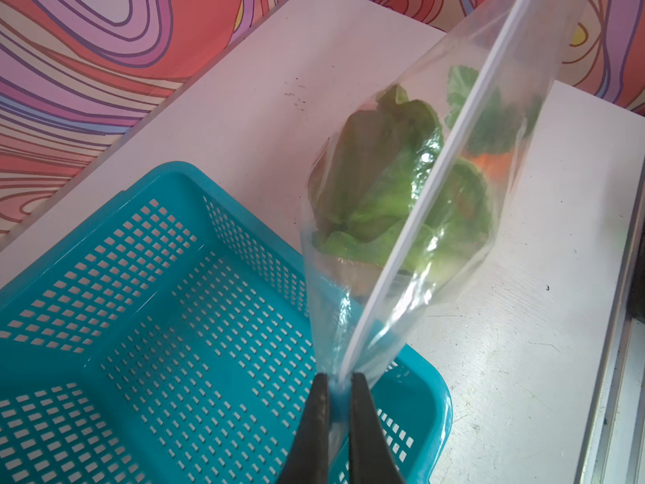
(1) Judging from the image, how far is the spot at (53, 170) from the spot at (35, 21)? Report lengths in meters.
Solution: My estimate is 0.18 m.
(2) closer one? the spot at (290, 285) / the spot at (53, 170)
Solution: The spot at (290, 285) is nearer.
(3) What is the depth value of the spot at (198, 374)? Report lengths in meters.
Solution: I'd estimate 0.32 m.
